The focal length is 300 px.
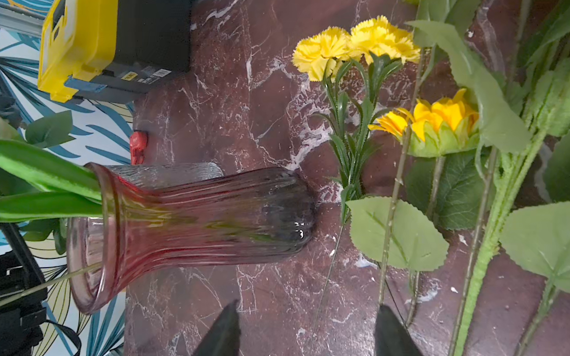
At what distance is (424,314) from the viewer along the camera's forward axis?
0.27 meters

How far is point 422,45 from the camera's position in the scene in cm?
22.0

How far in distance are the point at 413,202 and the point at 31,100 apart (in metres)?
0.84

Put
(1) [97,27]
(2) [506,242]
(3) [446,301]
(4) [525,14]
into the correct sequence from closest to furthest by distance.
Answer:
(4) [525,14] < (2) [506,242] < (3) [446,301] < (1) [97,27]

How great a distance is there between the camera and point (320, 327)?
1.148 ft

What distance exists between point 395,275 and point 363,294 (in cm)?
4.3

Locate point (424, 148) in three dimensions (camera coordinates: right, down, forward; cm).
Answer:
(10.6, -2.2, 21.8)

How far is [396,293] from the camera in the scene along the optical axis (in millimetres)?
286

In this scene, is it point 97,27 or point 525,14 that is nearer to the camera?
point 525,14

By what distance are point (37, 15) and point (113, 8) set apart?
1.241 feet

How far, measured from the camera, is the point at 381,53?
0.828 ft

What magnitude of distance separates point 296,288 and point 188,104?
0.38m

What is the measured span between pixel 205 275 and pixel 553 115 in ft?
1.62

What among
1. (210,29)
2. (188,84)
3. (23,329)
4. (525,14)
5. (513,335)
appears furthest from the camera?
(188,84)

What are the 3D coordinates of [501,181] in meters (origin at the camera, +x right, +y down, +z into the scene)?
(0.159, 0.002, 0.208)

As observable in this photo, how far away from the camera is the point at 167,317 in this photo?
2.004 feet

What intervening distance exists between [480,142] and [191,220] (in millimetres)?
222

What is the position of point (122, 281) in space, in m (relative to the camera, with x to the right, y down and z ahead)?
(-0.107, 0.063, 0.211)

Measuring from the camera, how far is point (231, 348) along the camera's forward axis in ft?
0.30

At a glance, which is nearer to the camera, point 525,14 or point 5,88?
point 525,14

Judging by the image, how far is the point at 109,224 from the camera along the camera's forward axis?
7.80 inches

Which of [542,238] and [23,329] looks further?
[23,329]

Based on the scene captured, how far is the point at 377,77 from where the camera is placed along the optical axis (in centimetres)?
26.7
